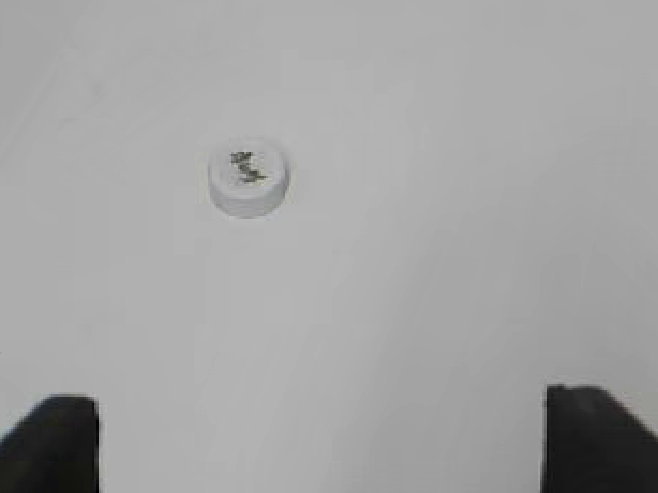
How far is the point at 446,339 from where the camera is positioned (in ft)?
1.233

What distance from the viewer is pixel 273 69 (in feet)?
1.423

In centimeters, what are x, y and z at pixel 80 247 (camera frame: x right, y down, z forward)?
(-9.2, 0.0, 39.2)

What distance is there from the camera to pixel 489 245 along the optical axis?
15.55 inches

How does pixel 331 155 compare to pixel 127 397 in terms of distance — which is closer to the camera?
pixel 127 397

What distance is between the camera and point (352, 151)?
1.362 ft

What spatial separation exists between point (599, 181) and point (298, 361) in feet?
0.454

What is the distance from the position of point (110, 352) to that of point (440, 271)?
4.85 inches

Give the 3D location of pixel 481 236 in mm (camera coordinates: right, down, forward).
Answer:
(58, -4, 397)

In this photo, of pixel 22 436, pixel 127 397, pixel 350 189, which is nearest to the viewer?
pixel 22 436

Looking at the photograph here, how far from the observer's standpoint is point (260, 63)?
1.429 ft

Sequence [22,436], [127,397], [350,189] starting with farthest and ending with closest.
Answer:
[350,189]
[127,397]
[22,436]

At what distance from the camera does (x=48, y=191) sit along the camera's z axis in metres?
0.404

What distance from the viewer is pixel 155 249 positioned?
0.392 metres

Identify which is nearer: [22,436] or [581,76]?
[22,436]

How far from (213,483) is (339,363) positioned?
6.0 centimetres

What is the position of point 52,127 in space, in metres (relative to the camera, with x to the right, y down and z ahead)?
(-0.109, -0.047, 0.418)

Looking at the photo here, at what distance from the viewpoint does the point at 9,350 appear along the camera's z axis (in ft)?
1.220

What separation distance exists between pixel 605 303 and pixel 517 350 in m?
0.039

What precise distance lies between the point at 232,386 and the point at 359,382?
1.74 inches

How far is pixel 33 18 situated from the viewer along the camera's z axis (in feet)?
1.461

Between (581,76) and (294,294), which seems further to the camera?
(581,76)

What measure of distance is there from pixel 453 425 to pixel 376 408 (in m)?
0.027
